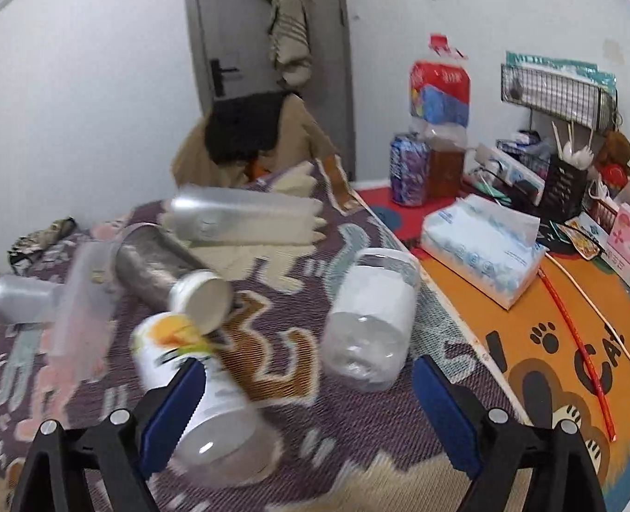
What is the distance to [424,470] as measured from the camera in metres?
0.14

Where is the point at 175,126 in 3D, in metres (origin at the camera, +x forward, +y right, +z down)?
(1.376, -0.791, -0.762)

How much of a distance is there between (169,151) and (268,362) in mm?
1630

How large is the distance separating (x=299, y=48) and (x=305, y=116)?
806 millimetres

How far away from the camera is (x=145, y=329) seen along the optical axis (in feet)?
0.60

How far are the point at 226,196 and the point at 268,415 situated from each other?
27.5cm

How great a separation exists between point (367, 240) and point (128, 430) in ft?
1.08

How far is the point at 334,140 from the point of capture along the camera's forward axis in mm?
1720

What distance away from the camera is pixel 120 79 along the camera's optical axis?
108.3 cm

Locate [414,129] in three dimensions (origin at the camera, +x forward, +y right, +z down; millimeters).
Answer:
(434, 171, -219)

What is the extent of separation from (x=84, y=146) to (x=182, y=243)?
5.178ft

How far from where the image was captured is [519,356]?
21.1 centimetres

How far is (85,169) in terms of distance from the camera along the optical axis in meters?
1.27

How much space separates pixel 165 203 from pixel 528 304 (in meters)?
0.56

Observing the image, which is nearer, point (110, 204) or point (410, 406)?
point (410, 406)

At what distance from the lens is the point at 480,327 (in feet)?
0.81

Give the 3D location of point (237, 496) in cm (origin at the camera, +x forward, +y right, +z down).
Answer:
(13.5, -5.1, 16.0)

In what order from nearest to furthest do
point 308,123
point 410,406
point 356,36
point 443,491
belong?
point 443,491, point 410,406, point 308,123, point 356,36

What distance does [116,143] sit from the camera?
128.5 centimetres

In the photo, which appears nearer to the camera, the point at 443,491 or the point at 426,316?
the point at 443,491

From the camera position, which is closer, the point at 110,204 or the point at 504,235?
the point at 504,235

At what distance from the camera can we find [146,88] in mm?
1184

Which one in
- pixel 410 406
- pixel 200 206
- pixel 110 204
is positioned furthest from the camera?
pixel 110 204
